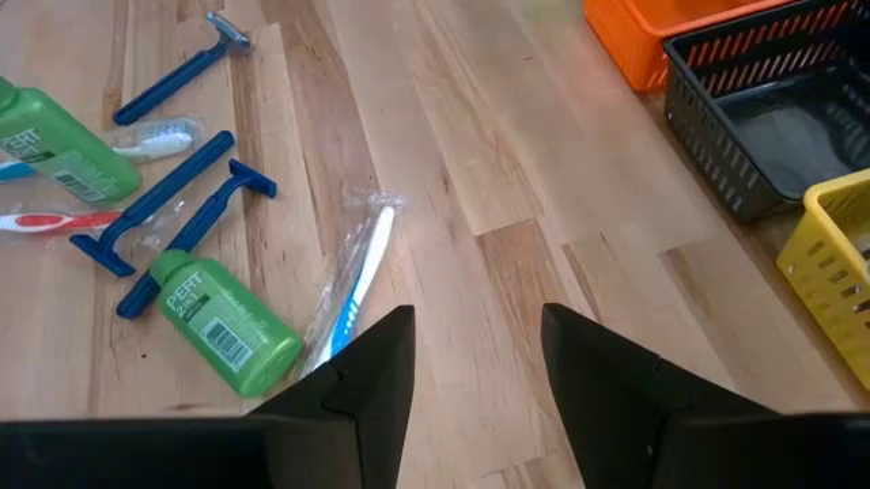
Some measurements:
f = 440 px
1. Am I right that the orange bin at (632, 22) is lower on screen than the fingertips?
no
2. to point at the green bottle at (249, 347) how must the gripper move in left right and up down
left by 106 mm, down by 66 mm
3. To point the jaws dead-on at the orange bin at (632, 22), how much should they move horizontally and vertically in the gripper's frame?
right by 99 mm, up by 87 mm
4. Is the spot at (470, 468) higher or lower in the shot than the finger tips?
lower
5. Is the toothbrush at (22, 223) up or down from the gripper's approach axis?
down
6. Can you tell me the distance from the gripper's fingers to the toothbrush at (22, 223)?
337 mm
